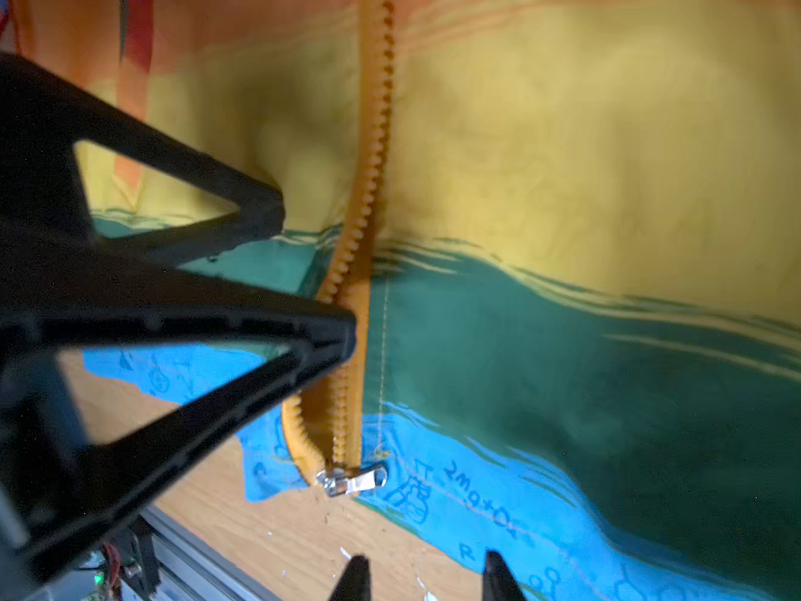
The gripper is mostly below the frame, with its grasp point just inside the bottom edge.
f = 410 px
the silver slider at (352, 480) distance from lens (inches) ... 6.0
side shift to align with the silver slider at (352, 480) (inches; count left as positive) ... 0.9
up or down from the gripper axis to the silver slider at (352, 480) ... down
